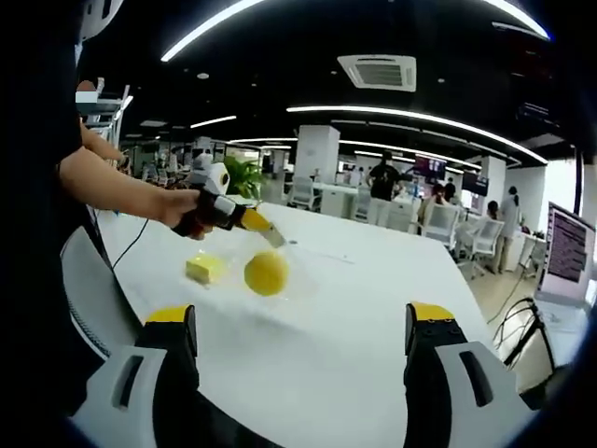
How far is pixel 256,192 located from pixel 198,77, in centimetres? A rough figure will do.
350 centimetres
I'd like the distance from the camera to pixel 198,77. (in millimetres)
2654 millimetres
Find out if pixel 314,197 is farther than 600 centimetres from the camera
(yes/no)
no
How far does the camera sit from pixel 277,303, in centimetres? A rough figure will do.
40 centimetres
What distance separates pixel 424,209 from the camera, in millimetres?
2294 millimetres
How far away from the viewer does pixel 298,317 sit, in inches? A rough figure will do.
14 inches
